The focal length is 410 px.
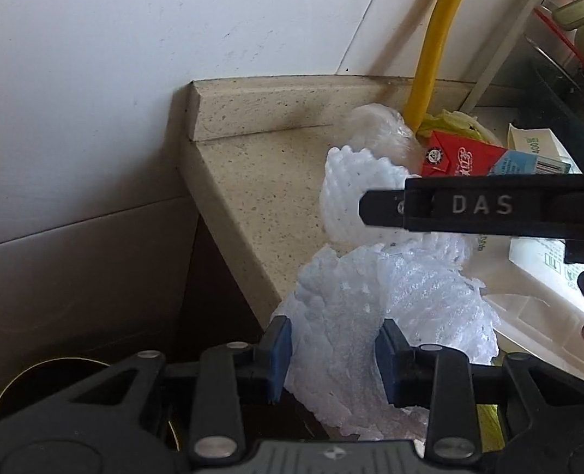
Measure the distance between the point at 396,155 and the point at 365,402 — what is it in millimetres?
196

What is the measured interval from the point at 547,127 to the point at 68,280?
532 mm

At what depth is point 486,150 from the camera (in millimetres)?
252

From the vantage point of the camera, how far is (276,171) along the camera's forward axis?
0.912 feet

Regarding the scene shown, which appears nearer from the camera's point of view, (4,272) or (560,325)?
(560,325)

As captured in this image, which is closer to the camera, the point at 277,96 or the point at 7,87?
the point at 7,87

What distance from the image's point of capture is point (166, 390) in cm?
8.9

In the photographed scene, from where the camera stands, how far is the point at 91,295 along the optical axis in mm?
372

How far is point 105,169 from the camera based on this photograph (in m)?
0.27

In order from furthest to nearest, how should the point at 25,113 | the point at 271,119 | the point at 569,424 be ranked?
the point at 271,119 > the point at 25,113 > the point at 569,424

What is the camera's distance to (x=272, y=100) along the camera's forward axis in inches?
10.94

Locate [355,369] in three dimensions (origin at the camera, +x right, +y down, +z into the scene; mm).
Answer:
(21, 45, 132)

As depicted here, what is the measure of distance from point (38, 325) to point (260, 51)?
0.34 m

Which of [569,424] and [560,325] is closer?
[569,424]

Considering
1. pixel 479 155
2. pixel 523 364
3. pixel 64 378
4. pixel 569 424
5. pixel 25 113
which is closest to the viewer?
pixel 569 424

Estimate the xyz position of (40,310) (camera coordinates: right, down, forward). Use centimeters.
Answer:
(-24.8, 7.2, 34.2)

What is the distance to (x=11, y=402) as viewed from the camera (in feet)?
1.16

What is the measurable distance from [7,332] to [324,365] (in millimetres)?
369

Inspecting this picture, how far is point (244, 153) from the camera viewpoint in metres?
0.28

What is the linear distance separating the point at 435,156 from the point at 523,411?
23.6 cm

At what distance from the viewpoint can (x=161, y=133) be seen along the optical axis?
10.57 inches

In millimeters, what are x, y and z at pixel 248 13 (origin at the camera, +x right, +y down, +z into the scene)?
(-29, -136, 223)

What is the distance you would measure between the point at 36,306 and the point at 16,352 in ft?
0.31
